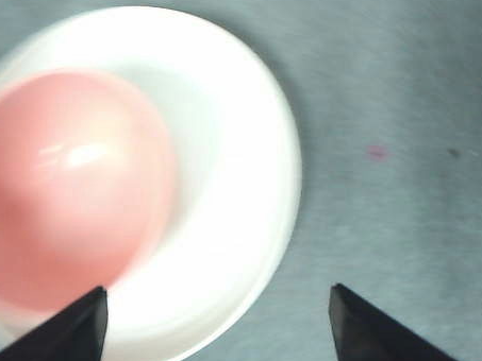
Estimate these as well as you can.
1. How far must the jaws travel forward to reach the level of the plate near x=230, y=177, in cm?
14.8 centimeters.
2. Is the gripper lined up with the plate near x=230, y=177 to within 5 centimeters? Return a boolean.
True
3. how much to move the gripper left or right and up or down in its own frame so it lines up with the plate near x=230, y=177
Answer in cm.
0.7 centimeters right and 2.0 centimeters down.
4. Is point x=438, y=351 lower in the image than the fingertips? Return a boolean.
True.
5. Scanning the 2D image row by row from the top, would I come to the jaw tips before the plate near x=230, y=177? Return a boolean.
False.
